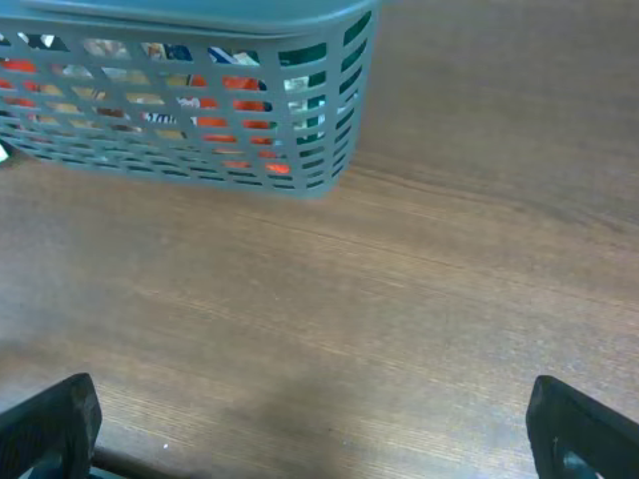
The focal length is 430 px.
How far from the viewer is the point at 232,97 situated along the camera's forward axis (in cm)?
25.8

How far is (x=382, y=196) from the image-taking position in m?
0.445

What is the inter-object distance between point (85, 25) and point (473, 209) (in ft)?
1.179

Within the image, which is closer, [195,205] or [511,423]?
[511,423]

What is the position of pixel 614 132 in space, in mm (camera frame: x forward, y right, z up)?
(451, 308, 112)

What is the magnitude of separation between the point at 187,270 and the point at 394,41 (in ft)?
1.165

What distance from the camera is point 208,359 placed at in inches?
15.82

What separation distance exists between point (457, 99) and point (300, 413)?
365 millimetres

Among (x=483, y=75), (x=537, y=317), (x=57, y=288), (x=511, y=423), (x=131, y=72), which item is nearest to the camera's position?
(x=131, y=72)

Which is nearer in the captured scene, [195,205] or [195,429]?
[195,429]

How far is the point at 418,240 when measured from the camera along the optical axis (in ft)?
1.400

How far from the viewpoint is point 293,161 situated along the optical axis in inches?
13.50

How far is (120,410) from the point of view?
15.43 inches

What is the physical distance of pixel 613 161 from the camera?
1.443 feet

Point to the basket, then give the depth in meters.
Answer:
(159, 80), 0.251 meters

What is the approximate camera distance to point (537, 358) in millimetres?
383

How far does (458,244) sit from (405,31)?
0.272 meters

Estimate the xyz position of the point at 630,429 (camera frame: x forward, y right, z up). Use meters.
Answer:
(0.069, 0.050, -0.030)
